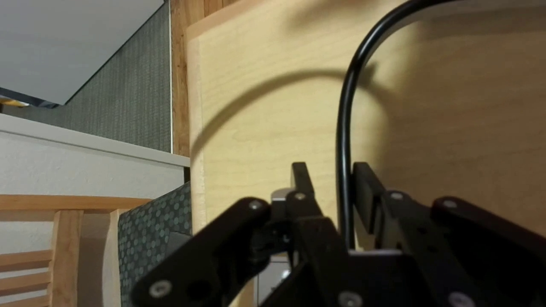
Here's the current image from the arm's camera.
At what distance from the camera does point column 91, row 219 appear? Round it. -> 0.76 m
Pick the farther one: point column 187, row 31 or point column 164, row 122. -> point column 164, row 122
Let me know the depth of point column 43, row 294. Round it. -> 0.65 m
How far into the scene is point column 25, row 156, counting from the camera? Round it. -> 0.71 m
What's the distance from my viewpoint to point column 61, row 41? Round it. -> 1.52 m
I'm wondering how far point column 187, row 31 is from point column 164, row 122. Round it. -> 1.19 m
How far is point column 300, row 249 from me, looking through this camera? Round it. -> 0.09 m
